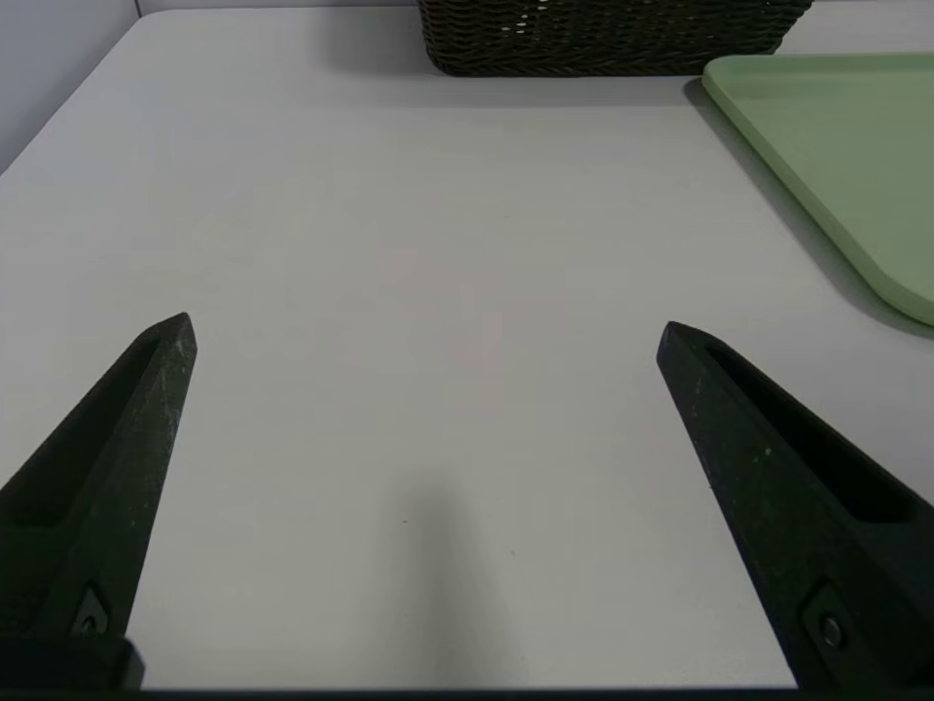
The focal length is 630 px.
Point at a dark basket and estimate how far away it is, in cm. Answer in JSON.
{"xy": [611, 38], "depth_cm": 40.8}
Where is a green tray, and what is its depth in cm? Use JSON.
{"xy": [874, 166], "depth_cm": 33.5}
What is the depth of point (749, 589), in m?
0.178
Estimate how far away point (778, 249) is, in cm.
28.9
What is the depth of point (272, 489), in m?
0.206
